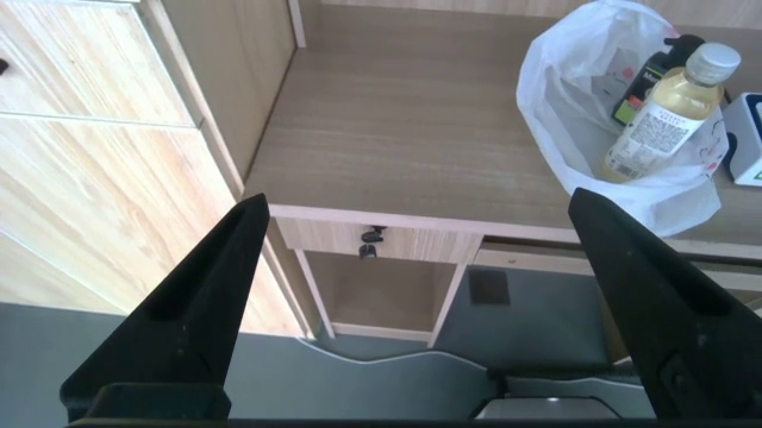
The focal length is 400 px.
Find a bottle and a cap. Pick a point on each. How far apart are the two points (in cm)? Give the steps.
Bottle: pixel (684, 100), depth ≈ 40.6 cm
Cap: pixel (712, 63), depth ≈ 37.7 cm
Offset in the image plane ≈ 2.7 cm
Depth offset = 40.6 − 37.7 = 2.9 cm
Total distance = √(offset in the image plane² + depth offset²) = √(2.7² + 2.9²) = 4.0 cm
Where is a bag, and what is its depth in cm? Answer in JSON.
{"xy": [586, 58], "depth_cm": 60.0}
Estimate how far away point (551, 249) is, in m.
0.561
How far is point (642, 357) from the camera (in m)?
0.095
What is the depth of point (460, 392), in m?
1.021
